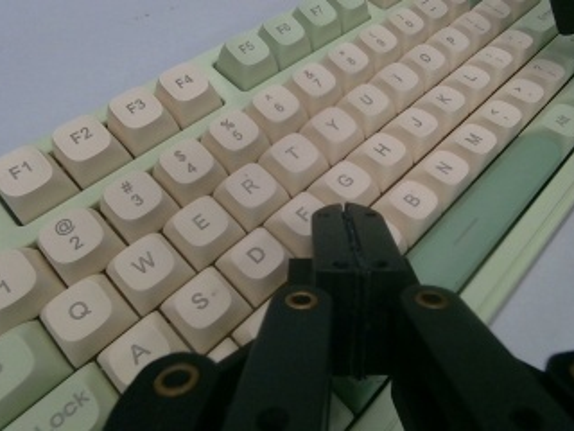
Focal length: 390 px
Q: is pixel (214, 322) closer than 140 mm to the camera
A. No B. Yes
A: B. Yes
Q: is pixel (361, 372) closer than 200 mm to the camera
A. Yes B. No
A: A. Yes
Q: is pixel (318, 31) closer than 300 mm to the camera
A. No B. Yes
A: B. Yes
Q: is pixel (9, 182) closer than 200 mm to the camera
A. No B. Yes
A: B. Yes
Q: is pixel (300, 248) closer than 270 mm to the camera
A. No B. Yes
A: B. Yes
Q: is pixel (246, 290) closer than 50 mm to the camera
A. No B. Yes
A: A. No
